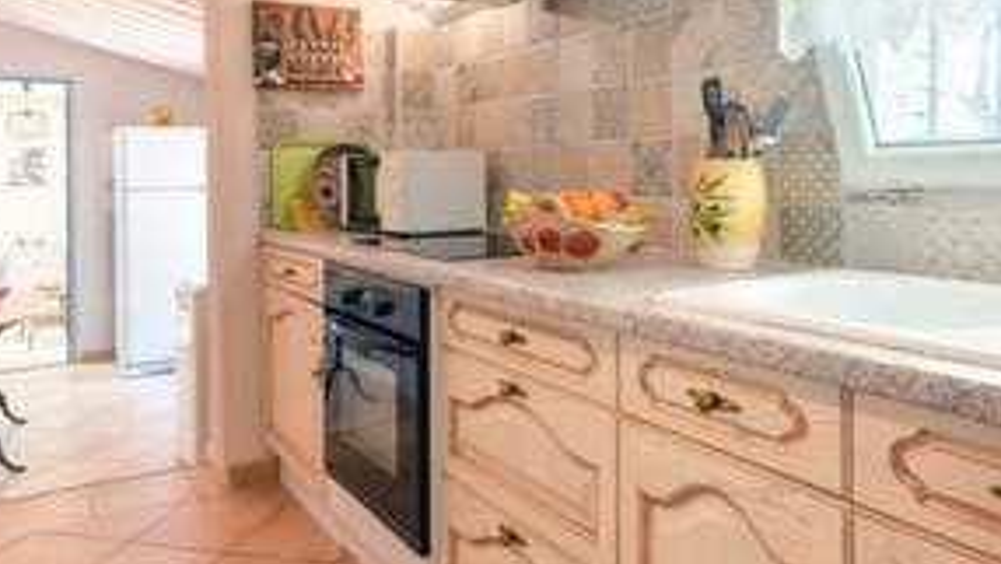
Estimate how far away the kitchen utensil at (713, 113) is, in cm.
185.0
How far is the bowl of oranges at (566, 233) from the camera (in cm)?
174.3
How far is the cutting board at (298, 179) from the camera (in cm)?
302.5
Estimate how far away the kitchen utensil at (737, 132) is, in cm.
181.8
